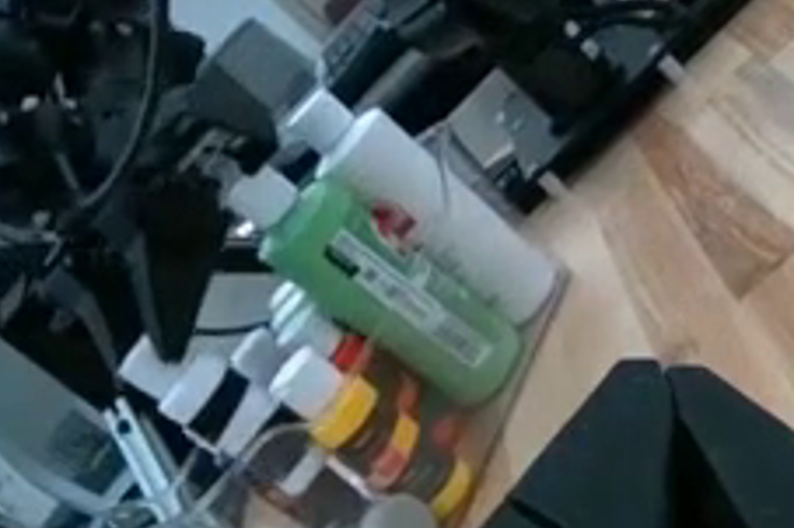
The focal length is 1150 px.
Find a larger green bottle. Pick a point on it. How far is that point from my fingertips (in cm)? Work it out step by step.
Where the fingertips would meet: pixel (675, 412), depth: about 10.9 cm
Larger green bottle: pixel (376, 284), depth: about 57.9 cm
Forward = object depth - fingertip depth = 57.9 - 10.9 = 47.0 cm
Right of the fingertips: about -10.6 cm
Down from the fingertips: about 1.5 cm
Straight-line distance = sqrt(forward^2 + right^2 + down^2) = sqrt(47.0^2 + (-10.6)^2 + 1.5^2) = 48.2 cm
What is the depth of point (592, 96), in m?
0.750
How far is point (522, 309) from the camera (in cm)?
62.5
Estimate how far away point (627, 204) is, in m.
0.644
